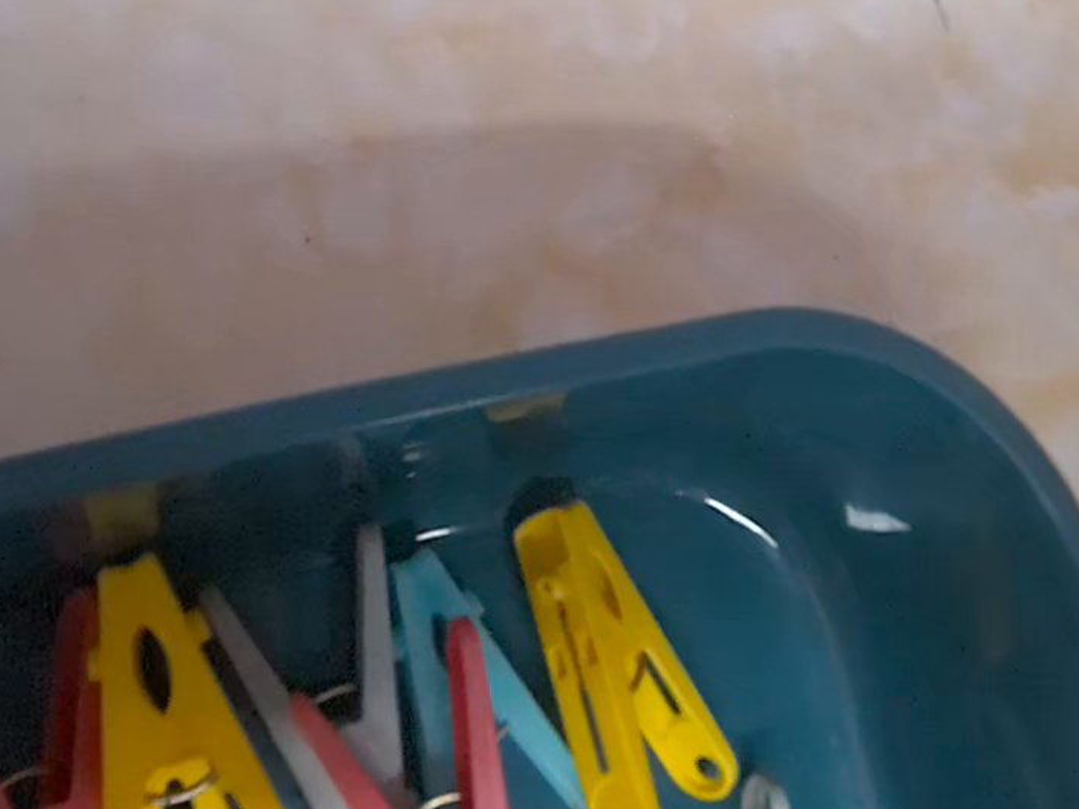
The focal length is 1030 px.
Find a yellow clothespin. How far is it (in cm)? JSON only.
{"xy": [626, 695], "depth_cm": 17.3}
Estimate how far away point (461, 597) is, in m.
0.173
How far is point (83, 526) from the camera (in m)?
0.130
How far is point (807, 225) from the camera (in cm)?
22.6
